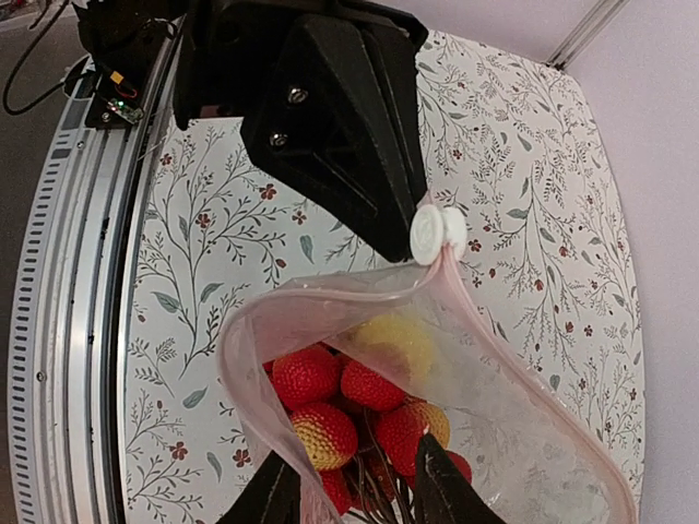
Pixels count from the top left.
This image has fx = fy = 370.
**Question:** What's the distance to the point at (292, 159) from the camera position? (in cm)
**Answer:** ~13.3 cm

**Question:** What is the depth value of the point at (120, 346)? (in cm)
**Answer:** ~31.8 cm

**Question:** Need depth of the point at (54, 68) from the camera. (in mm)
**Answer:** ~379 mm

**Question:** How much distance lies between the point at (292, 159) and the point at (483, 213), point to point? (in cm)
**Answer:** ~36.9 cm

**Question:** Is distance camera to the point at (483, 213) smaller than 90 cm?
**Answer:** yes

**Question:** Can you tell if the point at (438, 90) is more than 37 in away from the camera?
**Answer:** no

